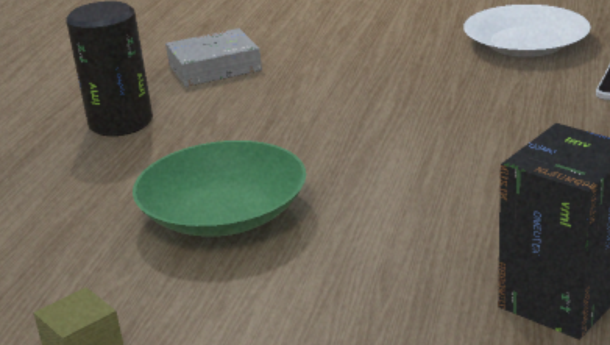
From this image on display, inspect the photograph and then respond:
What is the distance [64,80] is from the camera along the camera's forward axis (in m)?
1.17

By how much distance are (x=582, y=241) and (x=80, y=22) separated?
54.4cm

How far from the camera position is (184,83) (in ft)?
3.69

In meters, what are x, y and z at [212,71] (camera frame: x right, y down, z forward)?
(-0.102, -0.112, 1.130)

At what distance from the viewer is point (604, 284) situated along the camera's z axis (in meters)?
0.70

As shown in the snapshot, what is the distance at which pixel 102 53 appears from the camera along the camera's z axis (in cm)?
98.5

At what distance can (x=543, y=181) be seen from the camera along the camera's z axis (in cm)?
65.4

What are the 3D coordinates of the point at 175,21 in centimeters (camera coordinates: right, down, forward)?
(-16.6, -19.5, 131.6)

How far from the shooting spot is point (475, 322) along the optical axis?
2.356ft

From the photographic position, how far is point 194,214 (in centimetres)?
87.5

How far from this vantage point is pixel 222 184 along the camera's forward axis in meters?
0.92

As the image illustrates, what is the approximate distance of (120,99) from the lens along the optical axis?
1.01m

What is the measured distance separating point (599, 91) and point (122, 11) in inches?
19.05

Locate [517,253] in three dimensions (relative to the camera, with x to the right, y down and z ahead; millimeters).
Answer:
(148, 57, 696)
